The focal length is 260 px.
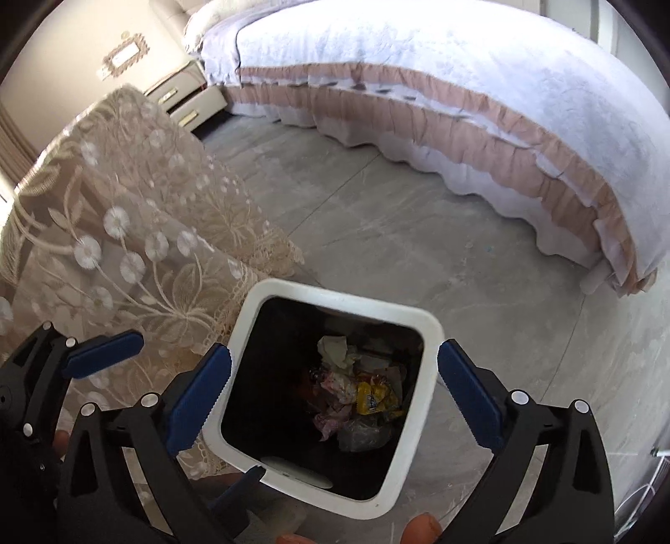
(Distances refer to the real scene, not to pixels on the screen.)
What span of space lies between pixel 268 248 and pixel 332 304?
9.65 inches

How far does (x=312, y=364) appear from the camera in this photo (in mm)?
438

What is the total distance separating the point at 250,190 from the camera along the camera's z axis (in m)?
0.811

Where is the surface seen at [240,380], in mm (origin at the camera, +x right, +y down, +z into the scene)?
(-100, 112, 245)

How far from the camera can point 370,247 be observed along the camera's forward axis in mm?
602

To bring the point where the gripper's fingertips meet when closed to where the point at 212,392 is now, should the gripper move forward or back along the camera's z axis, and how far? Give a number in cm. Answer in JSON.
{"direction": "back", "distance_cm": 4.1}

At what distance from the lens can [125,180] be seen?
0.499 feet

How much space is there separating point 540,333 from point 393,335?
408 mm

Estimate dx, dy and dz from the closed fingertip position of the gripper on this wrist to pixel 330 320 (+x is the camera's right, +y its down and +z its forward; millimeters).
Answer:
(-6, 17, 170)

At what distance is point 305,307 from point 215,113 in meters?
1.420

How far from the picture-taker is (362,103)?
0.571 m

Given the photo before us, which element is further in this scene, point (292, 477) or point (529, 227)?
point (529, 227)

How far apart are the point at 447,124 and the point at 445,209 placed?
0.724ft

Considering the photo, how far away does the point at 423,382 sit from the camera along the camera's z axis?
19.4cm

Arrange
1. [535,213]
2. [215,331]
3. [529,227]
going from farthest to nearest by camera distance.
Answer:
[529,227] → [535,213] → [215,331]

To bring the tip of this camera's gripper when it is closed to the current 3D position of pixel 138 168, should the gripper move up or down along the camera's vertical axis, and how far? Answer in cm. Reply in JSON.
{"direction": "up", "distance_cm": 14.3}

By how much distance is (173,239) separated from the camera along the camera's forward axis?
7.38 inches

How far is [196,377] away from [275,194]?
0.754 meters

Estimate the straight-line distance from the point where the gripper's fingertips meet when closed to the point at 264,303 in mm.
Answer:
157

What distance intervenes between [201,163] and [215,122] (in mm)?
1219

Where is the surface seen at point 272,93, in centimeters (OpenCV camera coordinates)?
(-24.0, -69.7, 78.8)

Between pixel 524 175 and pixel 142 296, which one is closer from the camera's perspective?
pixel 142 296

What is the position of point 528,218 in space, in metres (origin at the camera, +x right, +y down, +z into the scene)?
(0.447, -0.131, 0.461)

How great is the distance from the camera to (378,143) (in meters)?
0.676

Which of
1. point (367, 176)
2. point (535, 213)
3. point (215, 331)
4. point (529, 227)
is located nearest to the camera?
point (215, 331)

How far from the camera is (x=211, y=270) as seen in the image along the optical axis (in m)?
0.229

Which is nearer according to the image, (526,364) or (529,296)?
(526,364)
